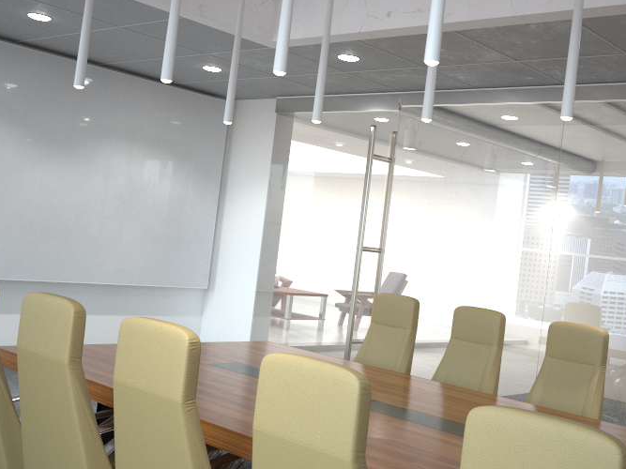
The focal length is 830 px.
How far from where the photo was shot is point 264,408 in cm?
270

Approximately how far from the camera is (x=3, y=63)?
8824 millimetres

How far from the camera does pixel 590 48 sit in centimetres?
634

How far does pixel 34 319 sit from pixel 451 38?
4173 millimetres

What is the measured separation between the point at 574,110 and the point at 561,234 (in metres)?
1.18

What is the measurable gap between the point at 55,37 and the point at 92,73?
101 centimetres

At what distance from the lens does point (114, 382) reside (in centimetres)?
329

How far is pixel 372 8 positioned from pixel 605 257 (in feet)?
9.98

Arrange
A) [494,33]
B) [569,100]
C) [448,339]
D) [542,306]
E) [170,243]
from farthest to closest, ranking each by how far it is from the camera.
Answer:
[170,243]
[448,339]
[542,306]
[494,33]
[569,100]

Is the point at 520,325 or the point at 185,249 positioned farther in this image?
the point at 185,249

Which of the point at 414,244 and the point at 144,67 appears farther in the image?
the point at 144,67

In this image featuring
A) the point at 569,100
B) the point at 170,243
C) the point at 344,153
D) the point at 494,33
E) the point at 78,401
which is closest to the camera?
the point at 78,401

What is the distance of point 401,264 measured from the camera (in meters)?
8.96

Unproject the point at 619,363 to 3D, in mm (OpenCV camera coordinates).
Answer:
(2699, 1136, 7188)

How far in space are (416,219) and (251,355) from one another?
3.41m

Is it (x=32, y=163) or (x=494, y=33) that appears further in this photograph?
(x=32, y=163)

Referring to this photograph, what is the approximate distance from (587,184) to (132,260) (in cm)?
542

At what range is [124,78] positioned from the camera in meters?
9.86

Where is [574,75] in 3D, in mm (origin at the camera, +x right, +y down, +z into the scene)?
(1497, -910, 4666)

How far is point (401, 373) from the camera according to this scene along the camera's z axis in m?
5.92

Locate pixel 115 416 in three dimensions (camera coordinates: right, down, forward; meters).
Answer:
(-0.77, 0.72, 3.33)

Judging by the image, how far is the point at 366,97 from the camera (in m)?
9.48

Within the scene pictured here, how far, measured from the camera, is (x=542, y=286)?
306 inches
